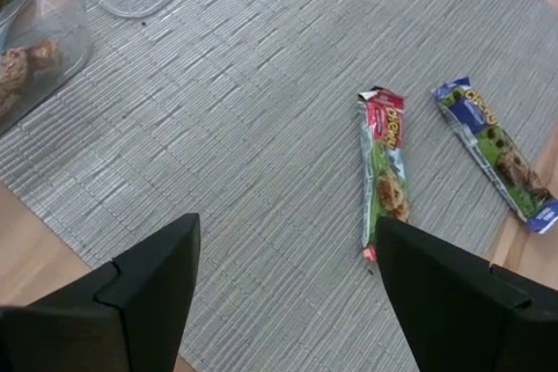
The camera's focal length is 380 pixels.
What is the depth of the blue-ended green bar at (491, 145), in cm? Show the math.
Actual size ≈ 14.3 cm
Endpoints: (443, 84), (552, 223)
Size in pixels = √((552 - 443)² + (223 - 84)²) = 177 px
Depth = focal length · actual size / size in pixels = 380 · 14.3 / 177 = 30.7 cm
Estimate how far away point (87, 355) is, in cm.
4.8
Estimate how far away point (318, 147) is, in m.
0.302
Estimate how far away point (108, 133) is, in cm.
27.5
